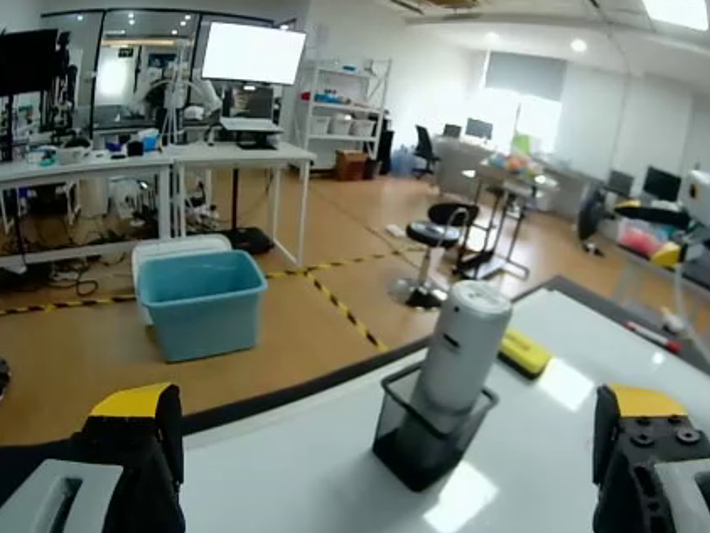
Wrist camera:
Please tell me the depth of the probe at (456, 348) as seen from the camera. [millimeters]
Roughly 231 millimeters.
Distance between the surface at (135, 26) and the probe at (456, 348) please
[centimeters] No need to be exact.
I get 595 centimeters.
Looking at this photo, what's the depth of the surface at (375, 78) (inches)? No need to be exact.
It's about 185 inches away.
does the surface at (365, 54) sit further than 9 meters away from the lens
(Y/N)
N
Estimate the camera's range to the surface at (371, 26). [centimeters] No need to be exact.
Approximately 433 centimeters.
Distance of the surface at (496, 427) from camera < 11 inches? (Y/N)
N
